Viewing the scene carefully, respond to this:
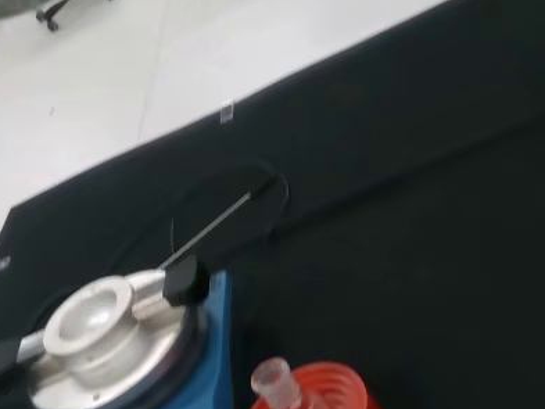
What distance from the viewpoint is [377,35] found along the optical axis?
107.7 centimetres

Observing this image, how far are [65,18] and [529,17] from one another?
168.27 inches

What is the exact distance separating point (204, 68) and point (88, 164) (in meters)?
0.587

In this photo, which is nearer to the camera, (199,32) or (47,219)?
(47,219)

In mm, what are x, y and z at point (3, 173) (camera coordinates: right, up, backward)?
(-1056, 118, -3448)

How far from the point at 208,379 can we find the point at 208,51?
2.909 metres

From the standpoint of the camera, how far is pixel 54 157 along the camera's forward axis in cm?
332.3

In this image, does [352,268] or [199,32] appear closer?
[352,268]

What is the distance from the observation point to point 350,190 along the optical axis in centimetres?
83.4

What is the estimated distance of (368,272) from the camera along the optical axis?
2.362 ft

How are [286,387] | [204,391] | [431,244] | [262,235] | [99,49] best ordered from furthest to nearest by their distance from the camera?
[99,49] → [262,235] → [431,244] → [204,391] → [286,387]

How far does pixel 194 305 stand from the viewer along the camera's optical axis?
64.7 cm

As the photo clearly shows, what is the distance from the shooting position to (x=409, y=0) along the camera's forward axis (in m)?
2.892

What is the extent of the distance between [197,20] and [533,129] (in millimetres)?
3169

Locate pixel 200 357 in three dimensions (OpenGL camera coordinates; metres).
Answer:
(-0.054, -0.115, -0.639)

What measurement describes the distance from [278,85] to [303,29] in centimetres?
209.7

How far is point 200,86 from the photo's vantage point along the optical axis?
319.3 centimetres

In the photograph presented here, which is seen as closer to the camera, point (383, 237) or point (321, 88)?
point (383, 237)

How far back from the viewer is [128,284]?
0.660m

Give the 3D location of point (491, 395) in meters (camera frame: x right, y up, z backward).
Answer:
(0.146, -0.128, -0.555)

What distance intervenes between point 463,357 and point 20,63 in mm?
4348

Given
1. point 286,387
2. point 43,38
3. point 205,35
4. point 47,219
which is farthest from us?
point 43,38

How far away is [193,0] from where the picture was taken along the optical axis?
13.240ft
